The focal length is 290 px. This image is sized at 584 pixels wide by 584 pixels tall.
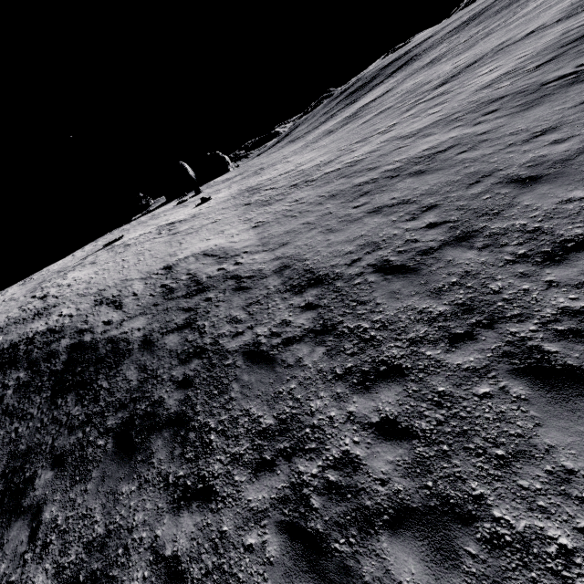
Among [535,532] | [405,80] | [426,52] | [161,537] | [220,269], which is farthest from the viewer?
[426,52]

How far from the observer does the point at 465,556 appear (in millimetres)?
3176

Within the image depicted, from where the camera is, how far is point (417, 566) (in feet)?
10.8

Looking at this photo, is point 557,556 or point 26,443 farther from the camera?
point 26,443

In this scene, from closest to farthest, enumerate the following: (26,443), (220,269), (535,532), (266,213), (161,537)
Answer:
(535,532), (161,537), (26,443), (220,269), (266,213)

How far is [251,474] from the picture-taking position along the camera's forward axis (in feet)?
17.1

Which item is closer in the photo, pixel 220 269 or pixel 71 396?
pixel 71 396

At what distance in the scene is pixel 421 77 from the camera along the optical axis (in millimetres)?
34031

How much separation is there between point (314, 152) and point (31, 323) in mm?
27611

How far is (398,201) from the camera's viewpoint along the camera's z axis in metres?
10.3

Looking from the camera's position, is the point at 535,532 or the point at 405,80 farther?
the point at 405,80

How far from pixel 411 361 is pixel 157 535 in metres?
5.51

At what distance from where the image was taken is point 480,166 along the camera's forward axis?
919 cm

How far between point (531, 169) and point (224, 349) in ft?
31.6

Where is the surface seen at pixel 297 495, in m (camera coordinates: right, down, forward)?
(0.09, 3.16, 4.52)

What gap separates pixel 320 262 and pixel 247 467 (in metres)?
6.31

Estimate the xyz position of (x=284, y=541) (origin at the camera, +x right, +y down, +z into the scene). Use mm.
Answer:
(-110, 3546, 4148)

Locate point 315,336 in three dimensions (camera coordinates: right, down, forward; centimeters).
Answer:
(57, 108, 713)

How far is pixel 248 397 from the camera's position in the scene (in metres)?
6.68

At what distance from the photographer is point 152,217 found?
47.6 metres

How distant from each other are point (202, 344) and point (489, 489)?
25.4 feet

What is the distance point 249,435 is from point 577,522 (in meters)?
4.76

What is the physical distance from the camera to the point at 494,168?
868 cm
